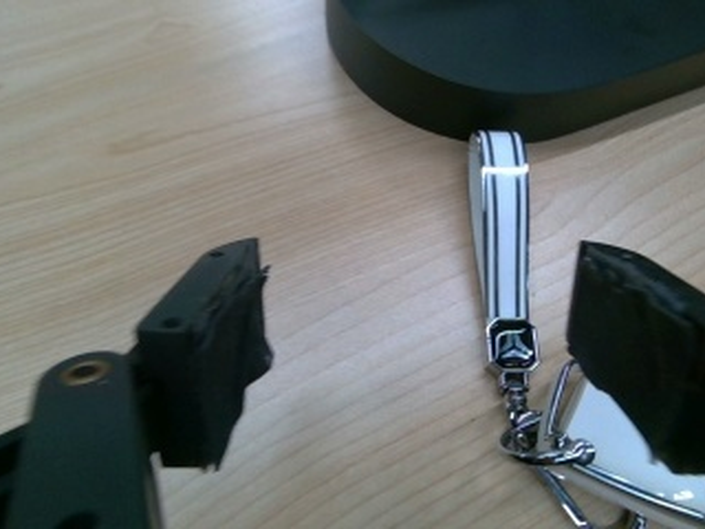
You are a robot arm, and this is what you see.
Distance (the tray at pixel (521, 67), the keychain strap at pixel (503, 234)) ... 6.9 cm.
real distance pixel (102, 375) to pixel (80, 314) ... 11.2 cm.
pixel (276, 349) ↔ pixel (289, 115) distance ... 10.0 cm.
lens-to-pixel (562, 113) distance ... 18.2 cm.
